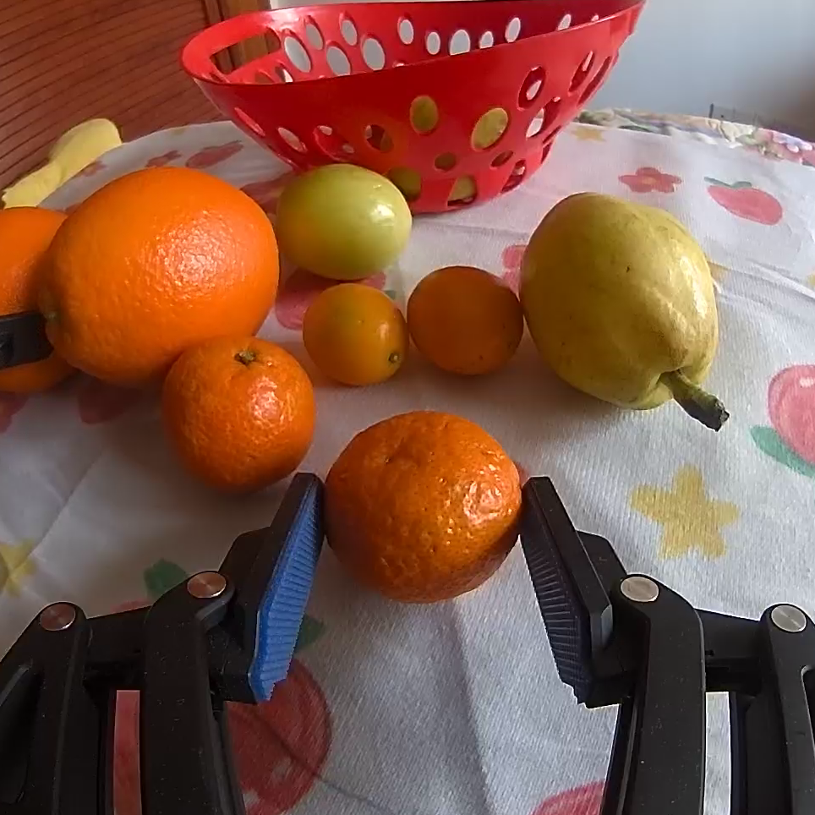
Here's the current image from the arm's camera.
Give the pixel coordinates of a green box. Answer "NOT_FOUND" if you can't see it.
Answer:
NOT_FOUND
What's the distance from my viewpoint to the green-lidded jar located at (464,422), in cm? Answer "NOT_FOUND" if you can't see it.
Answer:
NOT_FOUND
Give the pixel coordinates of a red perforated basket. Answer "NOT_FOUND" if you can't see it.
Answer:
(351,115)
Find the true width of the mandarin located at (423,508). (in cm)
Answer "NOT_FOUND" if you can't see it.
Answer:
about 4.2 cm
